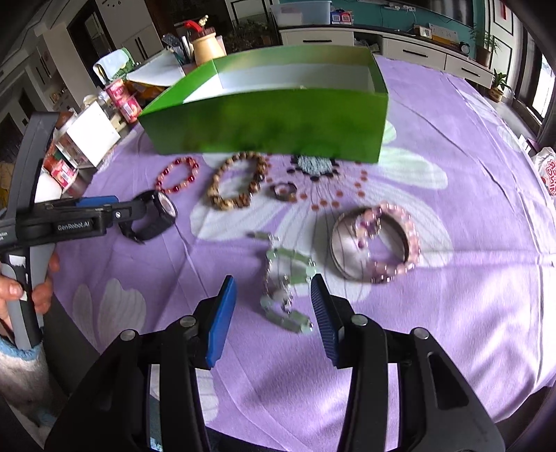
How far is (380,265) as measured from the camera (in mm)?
128

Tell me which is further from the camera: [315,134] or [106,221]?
[315,134]

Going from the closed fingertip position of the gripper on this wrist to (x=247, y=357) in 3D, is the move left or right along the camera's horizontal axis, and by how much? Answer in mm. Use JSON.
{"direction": "left", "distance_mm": 18}

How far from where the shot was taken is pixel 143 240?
18.4 centimetres

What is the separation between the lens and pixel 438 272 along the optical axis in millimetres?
121

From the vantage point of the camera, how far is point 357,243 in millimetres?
141

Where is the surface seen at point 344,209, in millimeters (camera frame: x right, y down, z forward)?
(55, -13, 164)

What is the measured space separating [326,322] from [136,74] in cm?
66.4

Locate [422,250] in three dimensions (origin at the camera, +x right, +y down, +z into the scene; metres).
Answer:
(0.110, 0.018, 0.133)

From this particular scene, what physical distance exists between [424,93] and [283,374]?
442 millimetres

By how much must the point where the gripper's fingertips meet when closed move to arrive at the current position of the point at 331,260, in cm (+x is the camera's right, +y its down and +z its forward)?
(3.9, -1.2, 1.6)

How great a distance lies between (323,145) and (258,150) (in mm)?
69

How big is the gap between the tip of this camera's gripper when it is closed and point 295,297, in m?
0.018

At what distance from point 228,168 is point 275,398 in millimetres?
207

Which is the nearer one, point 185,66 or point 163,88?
point 185,66

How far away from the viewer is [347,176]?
18.0cm

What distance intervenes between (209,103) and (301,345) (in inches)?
8.29

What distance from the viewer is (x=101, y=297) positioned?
16.1cm

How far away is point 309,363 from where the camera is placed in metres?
0.110

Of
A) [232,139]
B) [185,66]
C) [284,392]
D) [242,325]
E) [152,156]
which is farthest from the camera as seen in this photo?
[185,66]

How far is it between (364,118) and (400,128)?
108mm

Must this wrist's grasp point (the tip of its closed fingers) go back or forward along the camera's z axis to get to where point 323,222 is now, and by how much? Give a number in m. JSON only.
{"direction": "forward", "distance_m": 0.034}

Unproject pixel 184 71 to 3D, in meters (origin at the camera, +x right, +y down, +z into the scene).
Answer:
(-0.217, -0.368, 0.378)

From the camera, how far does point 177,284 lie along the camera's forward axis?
0.157 meters

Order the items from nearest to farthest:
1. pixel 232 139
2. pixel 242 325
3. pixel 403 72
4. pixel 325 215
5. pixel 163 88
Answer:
pixel 242 325 < pixel 325 215 < pixel 232 139 < pixel 403 72 < pixel 163 88

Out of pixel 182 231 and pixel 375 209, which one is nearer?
pixel 375 209

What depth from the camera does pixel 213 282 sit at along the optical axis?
6.01 inches
